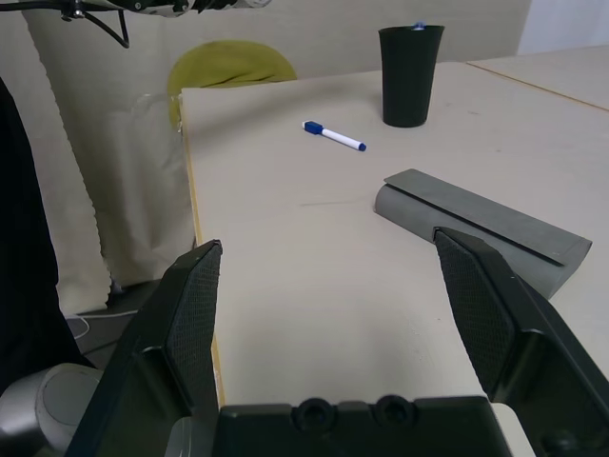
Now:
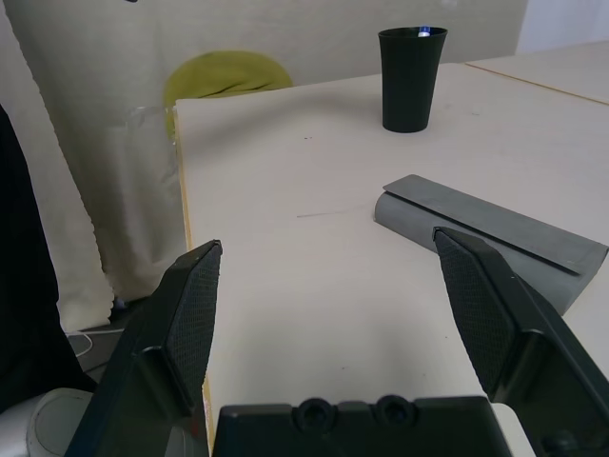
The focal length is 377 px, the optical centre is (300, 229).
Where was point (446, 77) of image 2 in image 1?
[447, 76]
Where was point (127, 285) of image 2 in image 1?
[125, 270]
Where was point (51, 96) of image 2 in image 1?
[55, 79]
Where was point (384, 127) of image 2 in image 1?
[384, 121]
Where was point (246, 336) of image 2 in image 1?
[252, 314]
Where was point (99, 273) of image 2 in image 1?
[98, 258]
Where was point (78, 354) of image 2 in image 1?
[76, 337]
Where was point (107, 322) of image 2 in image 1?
[104, 306]
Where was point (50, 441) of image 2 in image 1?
[60, 410]
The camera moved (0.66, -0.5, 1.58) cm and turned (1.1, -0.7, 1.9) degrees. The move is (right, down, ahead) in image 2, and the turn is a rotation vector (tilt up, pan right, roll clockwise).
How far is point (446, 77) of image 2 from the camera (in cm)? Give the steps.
Match in image 1: (447, 76)
Lens distortion: small
Corrected for the turn = (447, 76) rotated by (-1.1, 0.7, -1.9) degrees = (446, 79)
Shift in y = 79 − 77 = 2 px, too small to triangulate
Depth ≈ 71.1 cm
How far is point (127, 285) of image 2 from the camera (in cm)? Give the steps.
Match in image 1: (125, 270)
Lens distortion: small
Corrected for the turn = (125, 270) rotated by (-1.1, 0.7, -1.9) degrees = (132, 283)
Shift in x = 132 − 127 = 5 px, too small to triangulate
Depth ≈ 125.3 cm
